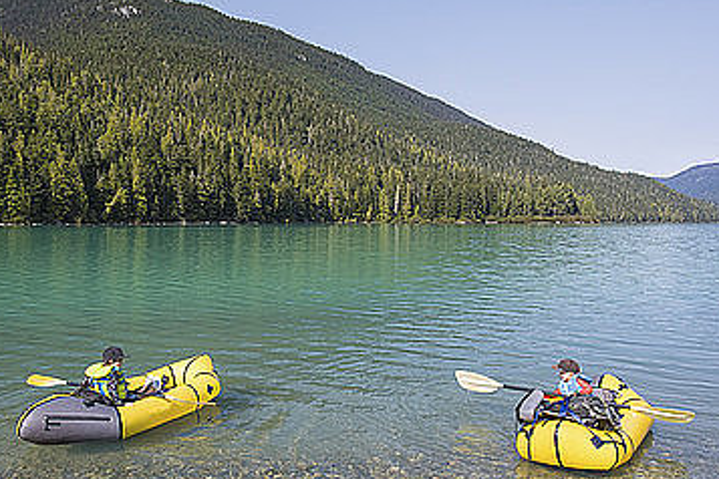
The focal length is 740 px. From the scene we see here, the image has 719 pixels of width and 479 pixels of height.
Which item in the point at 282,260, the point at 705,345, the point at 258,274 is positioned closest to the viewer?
the point at 705,345

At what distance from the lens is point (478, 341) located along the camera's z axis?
25.5m

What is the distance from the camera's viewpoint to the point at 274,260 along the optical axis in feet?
194

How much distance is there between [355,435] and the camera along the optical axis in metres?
14.6

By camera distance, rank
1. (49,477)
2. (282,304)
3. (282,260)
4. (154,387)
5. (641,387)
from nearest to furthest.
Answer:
(49,477) → (154,387) → (641,387) → (282,304) → (282,260)

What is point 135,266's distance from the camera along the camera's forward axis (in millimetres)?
50545

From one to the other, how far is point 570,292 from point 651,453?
90.0ft

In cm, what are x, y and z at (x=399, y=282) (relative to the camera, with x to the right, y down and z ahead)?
(226, 253, 4349)

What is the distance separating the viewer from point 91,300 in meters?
32.7

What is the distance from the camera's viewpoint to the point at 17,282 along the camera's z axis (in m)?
38.8

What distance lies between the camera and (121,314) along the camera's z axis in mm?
28836

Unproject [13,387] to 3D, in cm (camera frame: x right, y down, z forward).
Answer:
(-831, 357, 1712)

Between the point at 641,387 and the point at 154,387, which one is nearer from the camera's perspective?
the point at 154,387

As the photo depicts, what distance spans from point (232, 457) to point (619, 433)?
6780mm

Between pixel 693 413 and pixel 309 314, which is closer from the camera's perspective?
pixel 693 413

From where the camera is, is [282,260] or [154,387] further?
[282,260]

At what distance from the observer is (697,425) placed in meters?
16.5

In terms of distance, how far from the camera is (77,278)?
41.9m

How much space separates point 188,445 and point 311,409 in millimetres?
3459

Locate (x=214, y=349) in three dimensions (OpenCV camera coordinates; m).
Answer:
(-4.50, 3.41, 22.65)

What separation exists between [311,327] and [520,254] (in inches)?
1919

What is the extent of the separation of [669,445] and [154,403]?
10.0 meters

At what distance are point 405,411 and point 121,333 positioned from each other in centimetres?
1246
